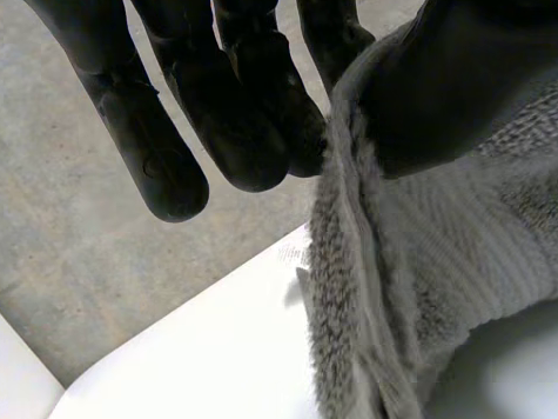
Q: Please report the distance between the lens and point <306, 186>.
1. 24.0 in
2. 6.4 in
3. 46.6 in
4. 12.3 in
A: 1. 24.0 in
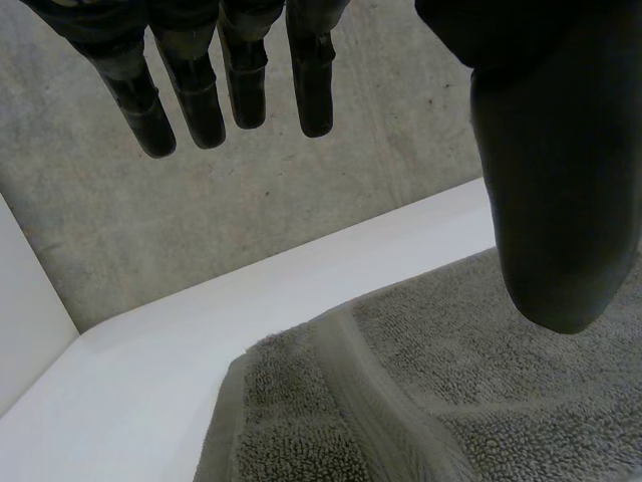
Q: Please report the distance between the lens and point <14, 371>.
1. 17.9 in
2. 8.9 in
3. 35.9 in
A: 1. 17.9 in
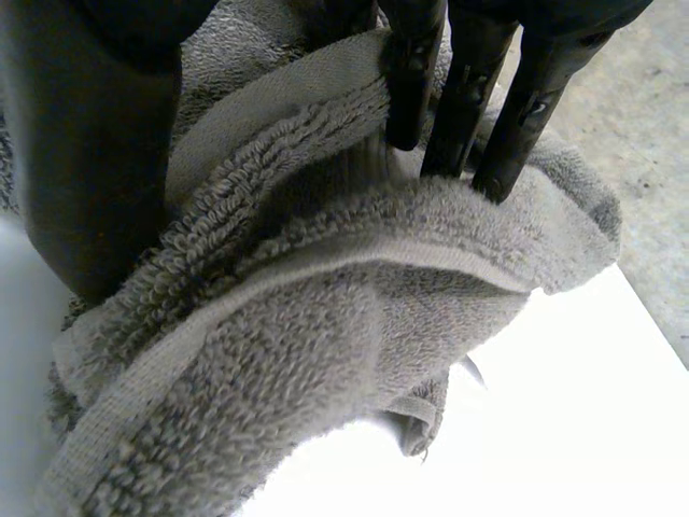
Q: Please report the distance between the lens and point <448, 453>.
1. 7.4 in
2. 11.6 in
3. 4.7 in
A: 2. 11.6 in
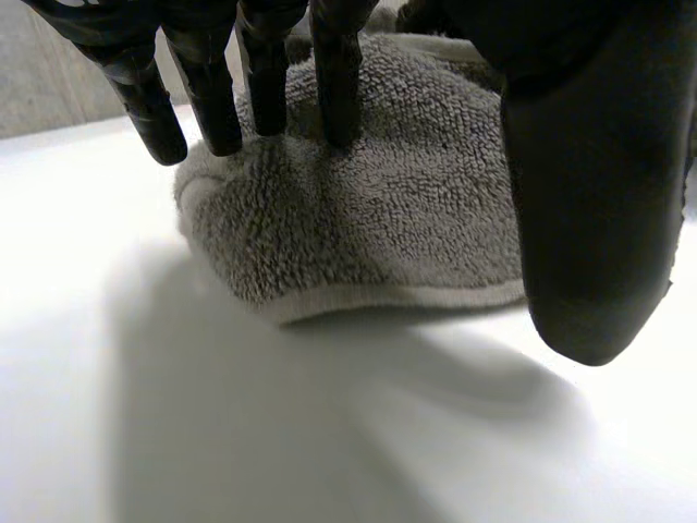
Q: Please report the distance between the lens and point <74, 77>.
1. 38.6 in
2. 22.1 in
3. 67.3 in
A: 2. 22.1 in
